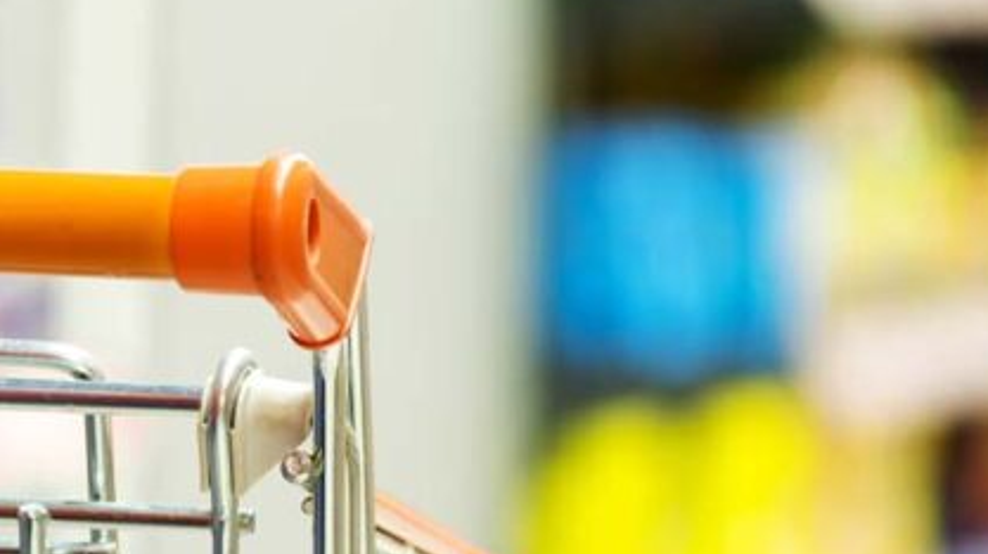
What depth would a depth sensor at the camera report for the orange plastic end cap at <271, 242>?
1: 23 feet
2: 3 feet
3: 11 feet
4: 6 feet
Answer: 4
Range to the orange handle grip?
1: 6 feet
2: 9 feet
Answer: 1
